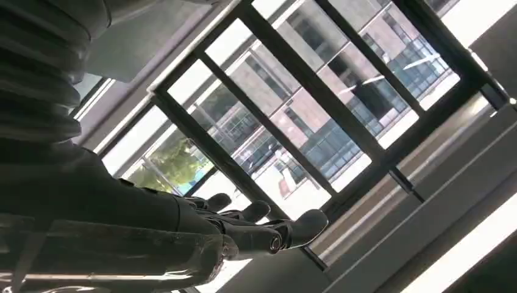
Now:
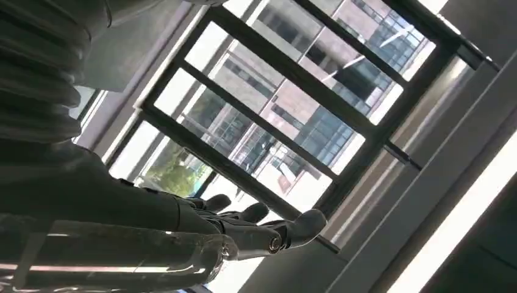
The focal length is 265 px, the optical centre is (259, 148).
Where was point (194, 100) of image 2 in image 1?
[210, 91]
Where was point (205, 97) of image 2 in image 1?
[221, 89]
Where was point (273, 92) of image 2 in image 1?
[289, 96]
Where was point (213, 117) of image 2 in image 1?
[224, 111]
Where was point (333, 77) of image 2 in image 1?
[351, 90]
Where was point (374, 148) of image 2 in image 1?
[382, 168]
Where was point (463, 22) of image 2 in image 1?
[493, 59]
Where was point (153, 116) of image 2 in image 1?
[164, 102]
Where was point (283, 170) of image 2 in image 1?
[285, 175]
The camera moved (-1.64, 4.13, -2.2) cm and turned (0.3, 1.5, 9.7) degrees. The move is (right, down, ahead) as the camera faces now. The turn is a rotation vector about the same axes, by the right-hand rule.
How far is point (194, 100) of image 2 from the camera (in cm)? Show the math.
Match in image 1: (210, 91)
Lens distortion: small
Without the rotation = (210, 91) rotated by (-0.3, -1.5, -9.7) degrees = (194, 102)
Disparity in y = 102 - 100 = 2 px, too small to triangulate
Depth ≈ 257.0 cm
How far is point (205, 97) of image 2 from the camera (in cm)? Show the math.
Match in image 1: (221, 89)
Lens distortion: small
Without the rotation = (221, 89) rotated by (-0.3, -1.5, -9.7) degrees = (205, 98)
Disparity in y = 98 - 97 = 1 px, too small to triangulate
Depth ≈ 256.8 cm
